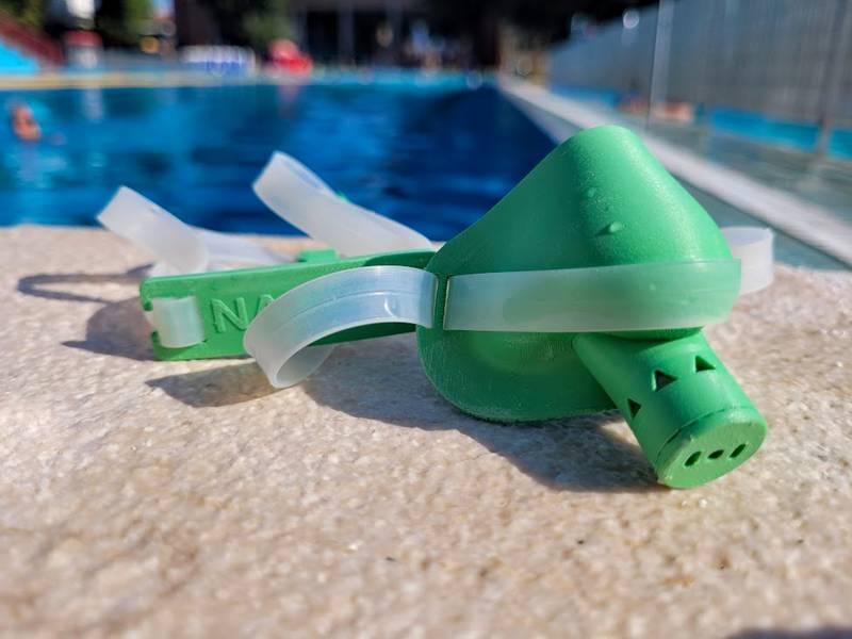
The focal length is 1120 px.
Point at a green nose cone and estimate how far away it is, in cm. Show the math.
Pixel: (593, 366)
Edges: (523, 181), (692, 485)
Size in the image = sqrt((692 - 523)^2 + (485 - 181)^2) = 348 px
Physical size: about 6.2 cm
Distance from the camera = focal length * physical size / size in the image = 1120 * 6.2 / 348 = 20.0 cm
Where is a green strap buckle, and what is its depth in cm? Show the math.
Pixel: (242, 299)
Edges: (150, 321), (425, 265)
Size in the image = sqrt((425 - 150)^2 + (321 - 265)^2) = 281 px
Physical size: about 5.8 cm
Distance from the camera = focal length * physical size / size in the image = 1120 * 5.8 / 281 = 23.1 cm
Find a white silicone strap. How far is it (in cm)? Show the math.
Pixel: (504, 301)
Edges: (248, 327), (768, 276)
Size in the image = sqrt((768 - 248)^2 + (327 - 276)^2) = 522 px
Physical size: about 9.6 cm
Distance from the camera = focal length * physical size / size in the image = 1120 * 9.6 / 522 = 20.6 cm
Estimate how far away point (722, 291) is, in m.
0.189
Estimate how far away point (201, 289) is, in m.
0.231
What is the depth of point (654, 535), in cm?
17.8
